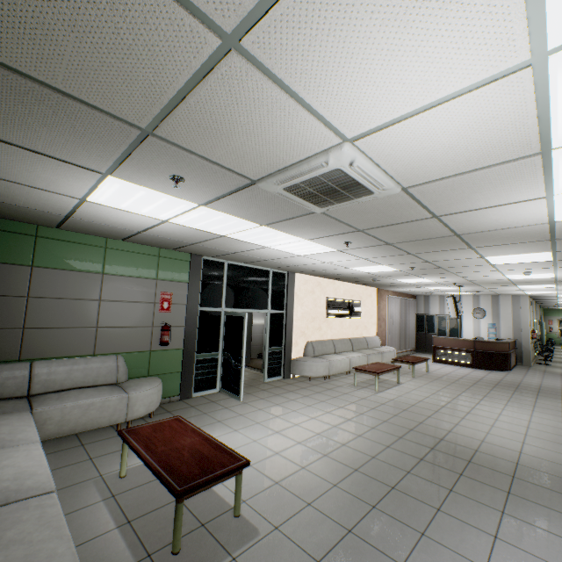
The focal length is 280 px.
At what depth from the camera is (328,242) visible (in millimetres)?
4914

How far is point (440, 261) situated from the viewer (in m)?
6.09

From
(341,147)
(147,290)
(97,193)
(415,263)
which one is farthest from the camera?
(415,263)

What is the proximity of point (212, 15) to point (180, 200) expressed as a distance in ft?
7.44

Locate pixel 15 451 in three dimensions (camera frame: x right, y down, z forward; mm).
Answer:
(-2553, 1642, 2701)

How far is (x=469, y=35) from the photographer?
1197 mm

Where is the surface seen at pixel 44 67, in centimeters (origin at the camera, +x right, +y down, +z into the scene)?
(-123, -111, 146)

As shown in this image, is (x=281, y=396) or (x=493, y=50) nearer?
(x=493, y=50)

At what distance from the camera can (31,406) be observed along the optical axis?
13.0 feet

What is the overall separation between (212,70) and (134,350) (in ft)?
18.0

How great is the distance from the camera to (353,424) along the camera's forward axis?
5.30m

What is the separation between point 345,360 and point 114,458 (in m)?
7.08

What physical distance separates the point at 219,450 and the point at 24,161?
3369 millimetres

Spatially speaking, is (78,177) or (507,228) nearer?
(78,177)

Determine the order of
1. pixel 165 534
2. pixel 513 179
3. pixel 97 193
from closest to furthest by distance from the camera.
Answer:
pixel 513 179
pixel 165 534
pixel 97 193

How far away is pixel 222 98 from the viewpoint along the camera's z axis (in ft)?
5.34

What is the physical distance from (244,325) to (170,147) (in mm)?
4775

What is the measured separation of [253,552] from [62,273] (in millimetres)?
4934

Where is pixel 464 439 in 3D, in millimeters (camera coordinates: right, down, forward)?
(3171, 2745, 4867)

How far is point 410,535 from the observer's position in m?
2.69

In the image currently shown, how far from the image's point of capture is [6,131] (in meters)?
2.04

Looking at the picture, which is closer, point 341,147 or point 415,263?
point 341,147

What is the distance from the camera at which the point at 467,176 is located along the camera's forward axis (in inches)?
93.8
